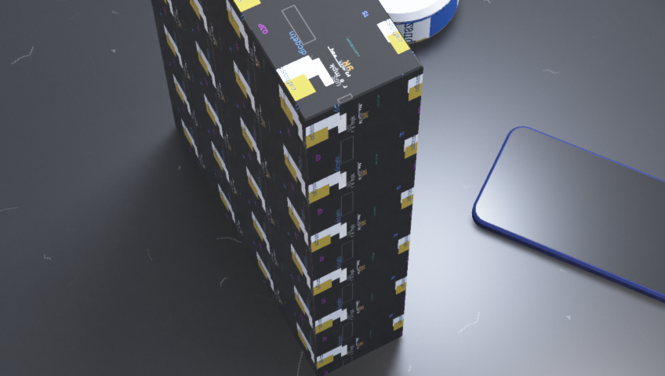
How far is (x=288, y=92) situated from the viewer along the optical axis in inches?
25.81

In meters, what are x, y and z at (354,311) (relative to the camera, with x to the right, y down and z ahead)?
(0.012, 0.068, 0.852)

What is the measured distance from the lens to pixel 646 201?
955 millimetres

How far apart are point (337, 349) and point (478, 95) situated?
0.21m

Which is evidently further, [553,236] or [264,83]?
[553,236]

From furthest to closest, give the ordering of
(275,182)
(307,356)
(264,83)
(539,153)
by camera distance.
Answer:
(539,153), (307,356), (275,182), (264,83)

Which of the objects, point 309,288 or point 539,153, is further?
point 539,153

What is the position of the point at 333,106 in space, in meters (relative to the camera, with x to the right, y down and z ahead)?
(0.000, -0.034, 0.652)

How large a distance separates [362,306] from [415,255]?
10.4 cm

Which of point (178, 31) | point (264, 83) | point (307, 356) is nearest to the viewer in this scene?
point (264, 83)

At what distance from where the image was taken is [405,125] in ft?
2.29

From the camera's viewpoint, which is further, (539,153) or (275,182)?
(539,153)

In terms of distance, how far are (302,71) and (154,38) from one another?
1.257 feet

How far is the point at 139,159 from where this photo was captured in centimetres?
98.2

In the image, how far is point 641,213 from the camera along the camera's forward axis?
95.1 cm

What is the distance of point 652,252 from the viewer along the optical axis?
939mm

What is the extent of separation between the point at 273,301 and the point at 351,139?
0.889ft

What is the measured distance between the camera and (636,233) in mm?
945

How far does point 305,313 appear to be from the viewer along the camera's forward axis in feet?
2.80

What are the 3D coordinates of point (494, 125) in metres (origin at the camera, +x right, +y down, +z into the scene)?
(0.104, -0.040, 0.991)

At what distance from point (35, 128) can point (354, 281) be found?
0.925 feet

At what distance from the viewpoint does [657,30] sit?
3.362ft

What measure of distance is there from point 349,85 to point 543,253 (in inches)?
12.80
